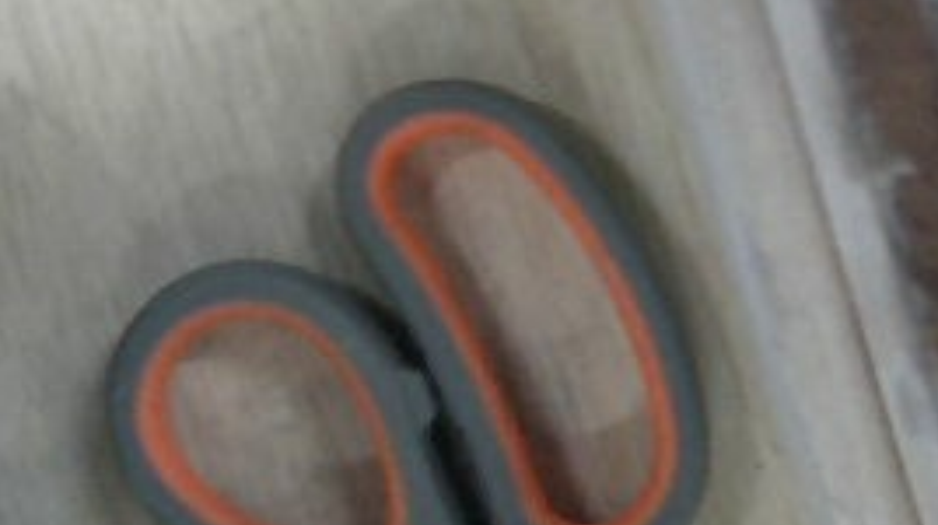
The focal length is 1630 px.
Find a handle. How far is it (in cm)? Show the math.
Position in the image: (516, 274)
Opposite edges: (475, 479), (694, 386)
Apparent size = √((694 − 475)² + (479 − 386)²) = 238 px
True size ≈ 3.3 cm
Depth = focal length × true size / apparent size = 1630 × 3.3 / 238 = 22.6 cm
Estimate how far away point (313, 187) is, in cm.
22.9
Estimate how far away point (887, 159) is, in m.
0.16
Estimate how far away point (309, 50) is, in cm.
22.6
